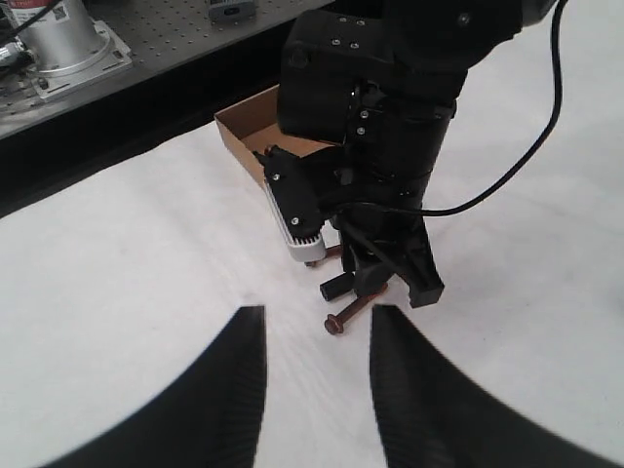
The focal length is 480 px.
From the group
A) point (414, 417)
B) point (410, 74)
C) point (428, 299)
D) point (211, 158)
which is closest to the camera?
point (414, 417)

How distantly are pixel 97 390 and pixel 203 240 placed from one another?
172 mm

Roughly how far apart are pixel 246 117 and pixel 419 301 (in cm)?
39.0

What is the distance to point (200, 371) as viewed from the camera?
0.085 m

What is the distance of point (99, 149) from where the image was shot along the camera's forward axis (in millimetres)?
650

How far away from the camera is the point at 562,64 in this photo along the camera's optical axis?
2.171ft

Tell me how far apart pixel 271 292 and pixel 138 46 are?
439 mm

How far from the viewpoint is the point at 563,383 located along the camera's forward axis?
391 millimetres

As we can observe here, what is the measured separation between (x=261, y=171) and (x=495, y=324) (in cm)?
28.1

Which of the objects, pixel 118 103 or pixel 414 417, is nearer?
pixel 414 417

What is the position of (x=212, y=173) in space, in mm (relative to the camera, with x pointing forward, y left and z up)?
(590, 123, 49)

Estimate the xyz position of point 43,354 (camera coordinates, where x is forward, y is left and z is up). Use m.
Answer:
(0.461, 0.256, -0.134)

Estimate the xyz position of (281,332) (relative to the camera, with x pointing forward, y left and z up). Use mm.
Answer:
(444, 29, -110)

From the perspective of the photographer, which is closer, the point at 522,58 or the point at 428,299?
the point at 428,299

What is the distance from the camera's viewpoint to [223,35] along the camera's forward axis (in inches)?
27.20

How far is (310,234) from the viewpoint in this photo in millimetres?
310

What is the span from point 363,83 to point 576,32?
0.600m

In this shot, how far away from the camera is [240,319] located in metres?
0.107

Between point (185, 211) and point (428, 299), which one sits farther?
point (185, 211)

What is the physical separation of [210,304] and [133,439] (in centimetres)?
41.6

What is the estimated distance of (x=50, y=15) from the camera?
605 millimetres

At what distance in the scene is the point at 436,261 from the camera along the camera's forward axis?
47.7cm

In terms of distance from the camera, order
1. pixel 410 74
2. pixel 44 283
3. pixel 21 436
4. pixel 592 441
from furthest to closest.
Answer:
pixel 44 283, pixel 21 436, pixel 592 441, pixel 410 74
